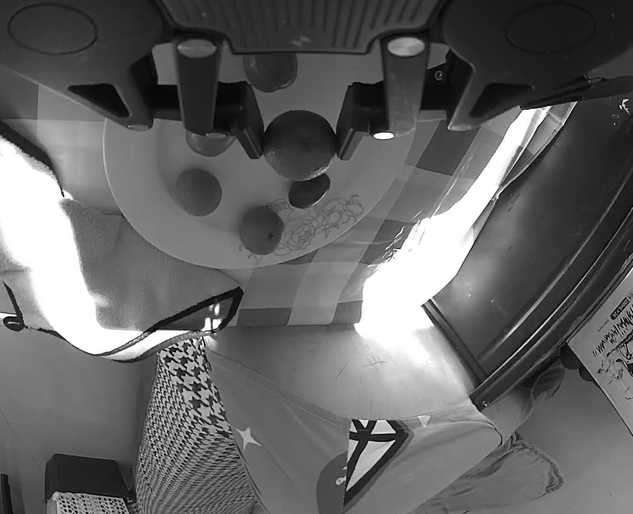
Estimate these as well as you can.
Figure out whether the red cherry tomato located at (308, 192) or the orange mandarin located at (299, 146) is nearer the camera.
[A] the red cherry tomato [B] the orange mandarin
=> [B] the orange mandarin
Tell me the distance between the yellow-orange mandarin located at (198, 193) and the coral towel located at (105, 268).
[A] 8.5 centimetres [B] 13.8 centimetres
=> [A] 8.5 centimetres
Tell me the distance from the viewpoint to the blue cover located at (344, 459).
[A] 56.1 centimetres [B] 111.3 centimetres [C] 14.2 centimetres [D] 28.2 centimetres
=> [D] 28.2 centimetres
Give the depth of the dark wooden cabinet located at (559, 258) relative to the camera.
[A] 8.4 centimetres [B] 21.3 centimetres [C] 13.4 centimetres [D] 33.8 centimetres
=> [D] 33.8 centimetres
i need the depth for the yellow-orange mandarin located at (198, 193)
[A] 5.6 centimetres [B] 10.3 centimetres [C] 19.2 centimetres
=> [C] 19.2 centimetres
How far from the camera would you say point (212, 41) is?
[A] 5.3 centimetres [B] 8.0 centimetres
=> [A] 5.3 centimetres
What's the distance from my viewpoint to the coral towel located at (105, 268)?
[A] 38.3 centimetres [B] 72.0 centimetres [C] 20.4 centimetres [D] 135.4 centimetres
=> [C] 20.4 centimetres
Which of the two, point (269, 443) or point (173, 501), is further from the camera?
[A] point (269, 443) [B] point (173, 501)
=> [B] point (173, 501)
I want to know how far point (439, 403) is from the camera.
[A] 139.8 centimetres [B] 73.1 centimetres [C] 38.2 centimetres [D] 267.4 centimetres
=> [C] 38.2 centimetres
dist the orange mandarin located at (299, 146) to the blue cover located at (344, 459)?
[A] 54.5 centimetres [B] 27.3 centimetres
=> [B] 27.3 centimetres
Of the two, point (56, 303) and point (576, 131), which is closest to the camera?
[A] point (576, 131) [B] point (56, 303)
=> [B] point (56, 303)
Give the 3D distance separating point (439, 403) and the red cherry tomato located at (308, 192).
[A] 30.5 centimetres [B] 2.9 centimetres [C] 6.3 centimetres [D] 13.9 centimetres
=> [A] 30.5 centimetres
